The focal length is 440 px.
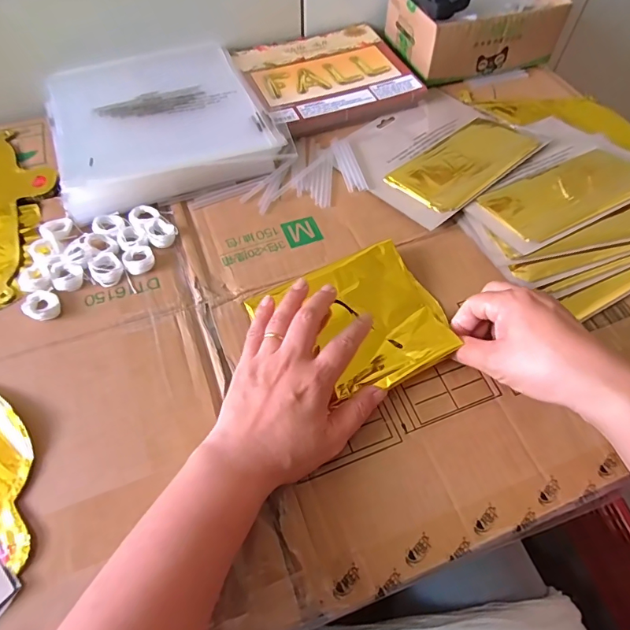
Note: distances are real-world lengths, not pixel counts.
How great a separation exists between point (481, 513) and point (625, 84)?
1241mm

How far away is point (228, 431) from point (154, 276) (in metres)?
0.18

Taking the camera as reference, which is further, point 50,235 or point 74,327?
point 50,235

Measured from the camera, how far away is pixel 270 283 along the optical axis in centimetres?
39.5

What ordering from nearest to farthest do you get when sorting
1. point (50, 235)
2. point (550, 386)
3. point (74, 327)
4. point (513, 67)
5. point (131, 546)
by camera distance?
point (131, 546), point (550, 386), point (74, 327), point (50, 235), point (513, 67)

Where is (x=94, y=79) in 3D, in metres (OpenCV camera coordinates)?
(-0.257, -0.275, 0.517)

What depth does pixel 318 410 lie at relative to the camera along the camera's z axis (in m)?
0.30

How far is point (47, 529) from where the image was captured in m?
0.29

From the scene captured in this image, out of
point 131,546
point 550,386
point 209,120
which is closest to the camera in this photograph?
point 131,546

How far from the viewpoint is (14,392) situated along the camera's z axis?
13.30 inches

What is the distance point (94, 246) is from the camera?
0.41m

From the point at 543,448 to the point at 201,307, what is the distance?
29.4 cm

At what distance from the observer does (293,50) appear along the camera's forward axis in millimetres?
572

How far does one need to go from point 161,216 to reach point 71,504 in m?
0.26

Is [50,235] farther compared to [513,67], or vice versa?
[513,67]

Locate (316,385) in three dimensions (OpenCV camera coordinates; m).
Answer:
(0.001, 0.048, 0.299)

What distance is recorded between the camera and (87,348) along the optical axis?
358 mm

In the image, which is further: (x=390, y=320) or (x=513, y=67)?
(x=513, y=67)

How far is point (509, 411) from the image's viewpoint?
342mm

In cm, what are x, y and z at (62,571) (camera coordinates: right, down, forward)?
(-16.1, 16.3, 28.2)

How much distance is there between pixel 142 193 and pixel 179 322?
14.9cm

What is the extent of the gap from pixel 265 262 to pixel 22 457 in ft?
0.78

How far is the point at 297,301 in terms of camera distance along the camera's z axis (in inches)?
13.55
